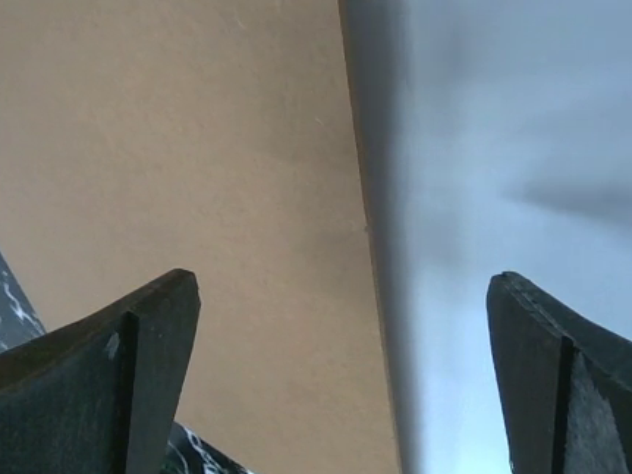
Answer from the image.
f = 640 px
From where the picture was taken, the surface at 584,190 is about 16 cm away.
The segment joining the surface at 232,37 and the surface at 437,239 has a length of 9 cm.
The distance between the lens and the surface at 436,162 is 18 cm.
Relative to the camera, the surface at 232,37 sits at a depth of 19 cm.
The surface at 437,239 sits 20 cm from the camera.
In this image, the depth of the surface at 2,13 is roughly 25 cm.
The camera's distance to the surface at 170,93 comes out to 22 cm.
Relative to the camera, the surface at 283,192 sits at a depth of 22 cm.
